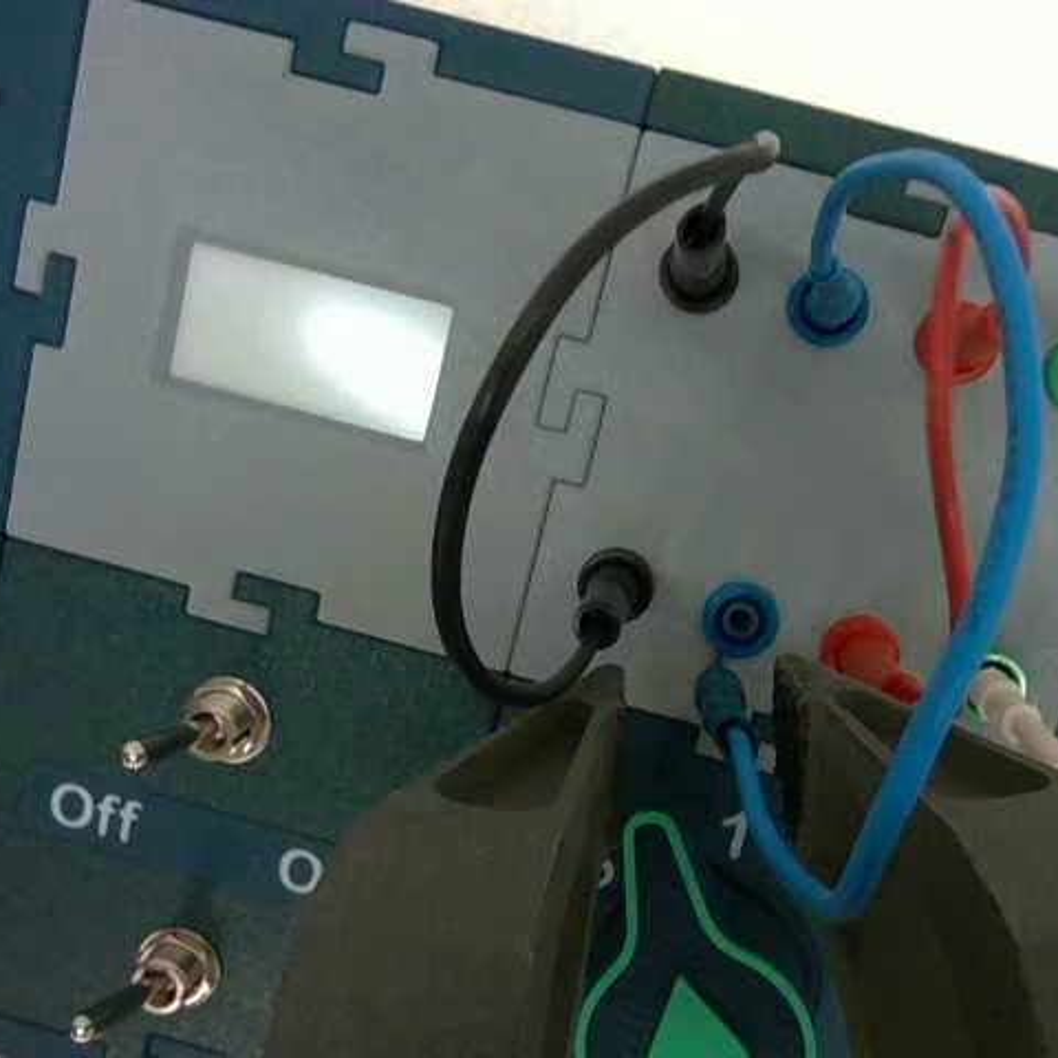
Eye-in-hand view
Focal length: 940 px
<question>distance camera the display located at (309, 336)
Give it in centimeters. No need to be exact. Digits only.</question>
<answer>17</answer>
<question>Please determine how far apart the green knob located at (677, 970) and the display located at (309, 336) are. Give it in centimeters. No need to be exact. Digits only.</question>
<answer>13</answer>
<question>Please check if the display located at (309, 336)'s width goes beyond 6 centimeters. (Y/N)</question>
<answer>N</answer>
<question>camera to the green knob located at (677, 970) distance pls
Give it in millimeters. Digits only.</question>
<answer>156</answer>
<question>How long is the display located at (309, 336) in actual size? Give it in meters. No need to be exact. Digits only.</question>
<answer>0.05</answer>
